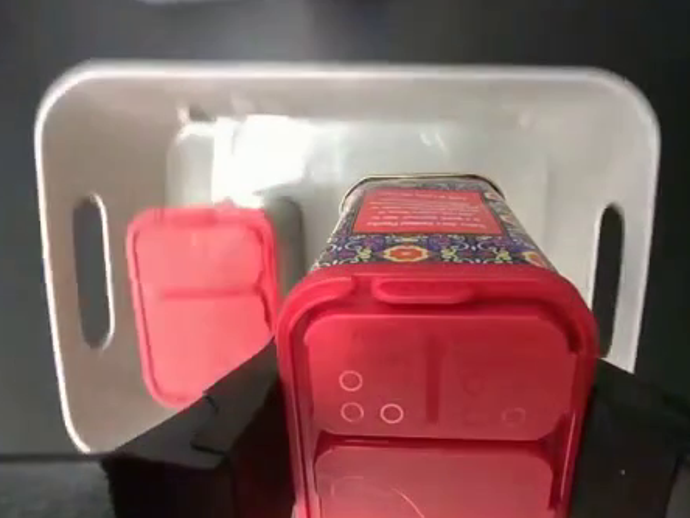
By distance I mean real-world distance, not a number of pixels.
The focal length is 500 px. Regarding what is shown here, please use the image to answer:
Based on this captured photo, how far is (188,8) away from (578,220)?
0.19 m

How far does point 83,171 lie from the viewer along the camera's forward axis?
189mm

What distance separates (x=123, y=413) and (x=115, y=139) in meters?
0.11

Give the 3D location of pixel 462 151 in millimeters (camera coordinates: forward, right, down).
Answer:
(228, 54, -49)

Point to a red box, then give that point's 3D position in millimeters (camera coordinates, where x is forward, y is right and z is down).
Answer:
(434, 372), at (71, 13, 16)

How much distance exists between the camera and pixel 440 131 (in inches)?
8.94

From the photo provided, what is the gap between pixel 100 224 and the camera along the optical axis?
9.48 inches

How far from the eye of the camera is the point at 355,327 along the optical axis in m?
0.07

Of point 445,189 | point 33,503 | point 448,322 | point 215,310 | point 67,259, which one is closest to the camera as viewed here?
point 33,503

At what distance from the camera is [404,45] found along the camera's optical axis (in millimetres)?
224

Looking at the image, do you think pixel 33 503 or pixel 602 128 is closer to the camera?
pixel 33 503

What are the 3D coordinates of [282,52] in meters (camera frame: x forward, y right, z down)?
(0.227, -0.028, -0.092)

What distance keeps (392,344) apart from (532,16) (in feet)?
0.68

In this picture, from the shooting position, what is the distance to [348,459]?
0.252ft

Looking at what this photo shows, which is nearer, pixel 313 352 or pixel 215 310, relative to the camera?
pixel 313 352

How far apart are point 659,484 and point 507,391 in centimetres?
2.1

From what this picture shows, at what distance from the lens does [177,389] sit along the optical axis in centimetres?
16.5

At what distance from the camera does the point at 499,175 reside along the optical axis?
22.9 cm
